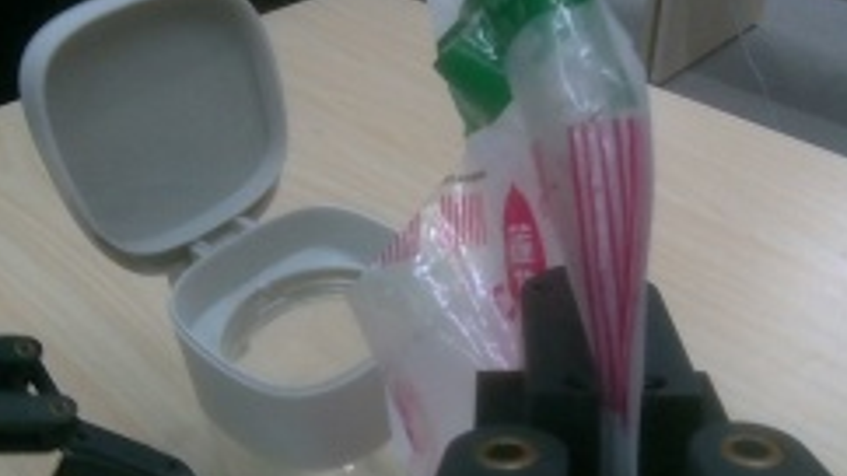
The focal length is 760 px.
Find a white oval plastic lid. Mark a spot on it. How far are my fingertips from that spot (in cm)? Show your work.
Where the fingertips would meet: at (570, 318), depth ≈ 11.2 cm
White oval plastic lid: at (152, 99), depth ≈ 22.0 cm
Forward = object depth − fingertip depth = 22.0 − 11.2 = 10.8 cm
Right of the fingertips ≈ -11.3 cm
Down from the fingertips ≈ -5.7 cm
Distance = √(forward² + right² + down²) = √(10.8² + (-11.3)² + (-5.7)²) = 16.6 cm
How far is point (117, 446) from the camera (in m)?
0.224
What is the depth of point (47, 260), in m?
0.395
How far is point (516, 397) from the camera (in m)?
0.085
